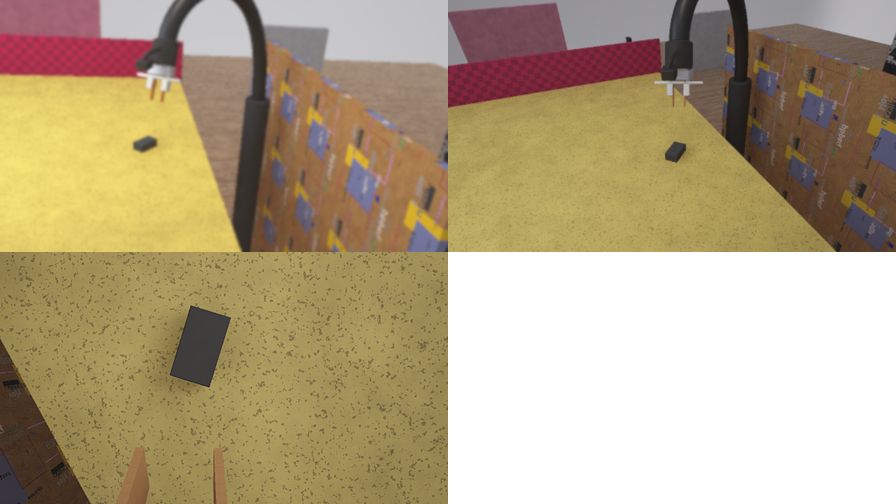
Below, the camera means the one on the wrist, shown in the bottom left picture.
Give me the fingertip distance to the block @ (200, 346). around 0.11 metres
